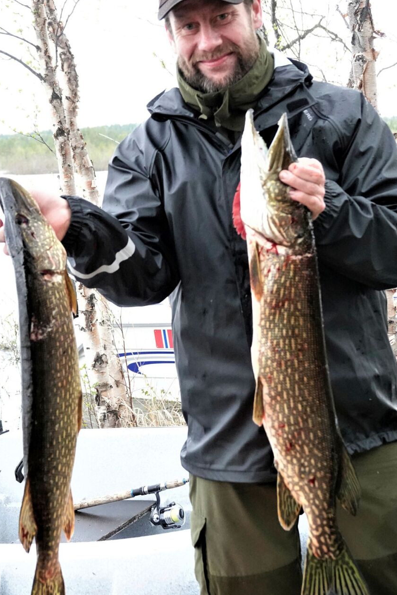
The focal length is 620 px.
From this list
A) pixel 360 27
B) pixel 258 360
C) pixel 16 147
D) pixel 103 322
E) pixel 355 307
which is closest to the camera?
pixel 258 360

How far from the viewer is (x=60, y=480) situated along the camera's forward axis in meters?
1.58

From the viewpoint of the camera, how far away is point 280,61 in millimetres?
2366

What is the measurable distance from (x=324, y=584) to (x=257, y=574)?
0.39 m

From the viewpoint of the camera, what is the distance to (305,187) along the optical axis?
162cm

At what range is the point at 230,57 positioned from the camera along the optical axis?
86.8 inches

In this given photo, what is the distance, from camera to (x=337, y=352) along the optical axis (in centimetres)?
211

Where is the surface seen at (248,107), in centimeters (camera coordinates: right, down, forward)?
(18, -69, 224)

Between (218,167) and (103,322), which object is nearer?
(218,167)

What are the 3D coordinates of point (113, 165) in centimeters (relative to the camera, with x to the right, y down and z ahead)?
(-33, -51, 240)

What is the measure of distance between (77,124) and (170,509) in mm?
3495

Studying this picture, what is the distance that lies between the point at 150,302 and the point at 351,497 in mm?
958

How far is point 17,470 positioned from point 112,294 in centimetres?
139

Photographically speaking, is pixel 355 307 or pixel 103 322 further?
pixel 103 322

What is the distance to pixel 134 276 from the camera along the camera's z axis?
82.4 inches

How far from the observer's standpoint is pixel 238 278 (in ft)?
7.03

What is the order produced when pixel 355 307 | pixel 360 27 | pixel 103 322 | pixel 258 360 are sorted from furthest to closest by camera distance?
pixel 103 322 > pixel 360 27 > pixel 355 307 > pixel 258 360

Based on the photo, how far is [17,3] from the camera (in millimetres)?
5866

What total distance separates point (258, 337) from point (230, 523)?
786mm

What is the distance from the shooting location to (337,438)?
184 cm

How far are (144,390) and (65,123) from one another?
102 inches

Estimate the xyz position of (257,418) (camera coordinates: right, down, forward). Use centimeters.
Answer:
(17, 35, 182)

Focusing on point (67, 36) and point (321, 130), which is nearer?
point (321, 130)
